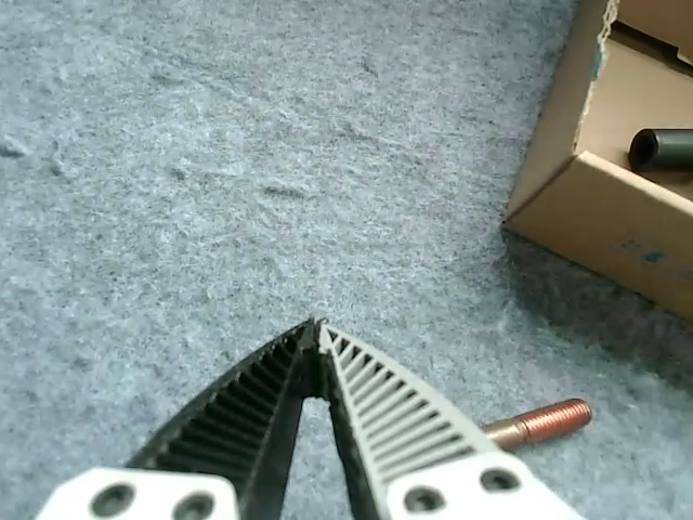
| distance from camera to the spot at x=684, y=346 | 18.5 cm |
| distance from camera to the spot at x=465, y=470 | 7.6 cm |
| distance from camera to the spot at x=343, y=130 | 19.8 cm |
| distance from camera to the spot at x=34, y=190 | 17.2 cm |
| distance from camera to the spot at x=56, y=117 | 18.3 cm |
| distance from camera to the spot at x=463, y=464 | 7.8 cm |
